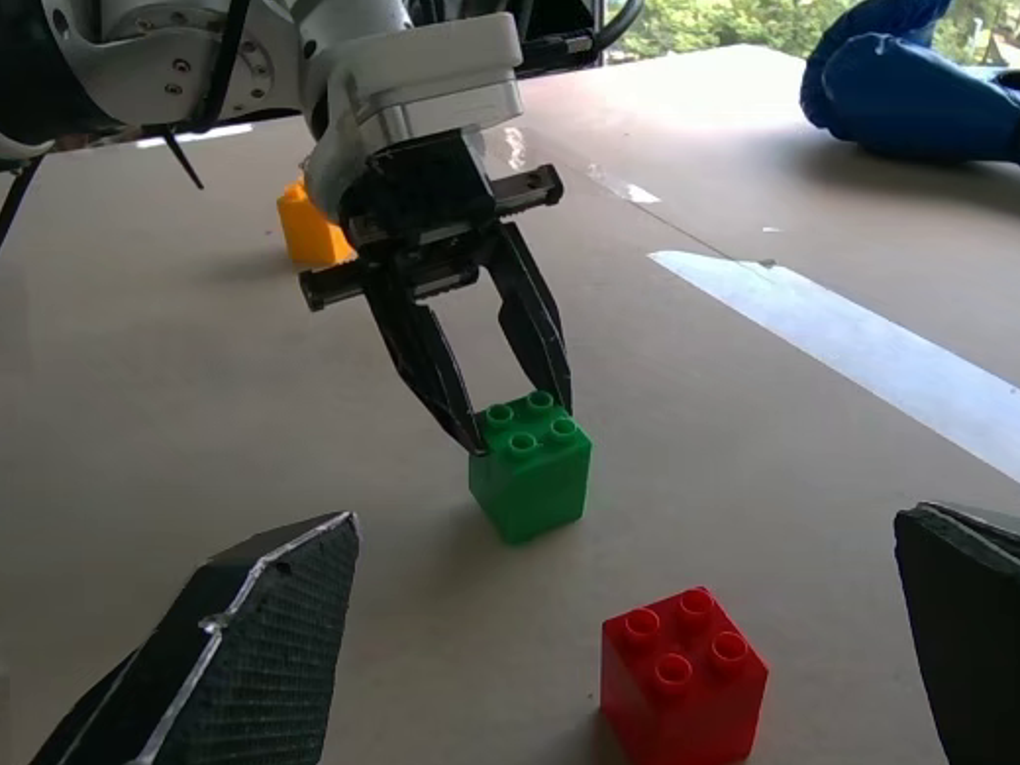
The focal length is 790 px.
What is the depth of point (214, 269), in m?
0.453
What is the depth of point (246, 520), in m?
0.283
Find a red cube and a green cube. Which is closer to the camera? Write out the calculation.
Red cube: at (681, 673), depth ≈ 18.4 cm
Green cube: at (528, 481), depth ≈ 25.3 cm
Comparison: 18.4 < 25.3
Closer: red cube
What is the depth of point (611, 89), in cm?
76.4
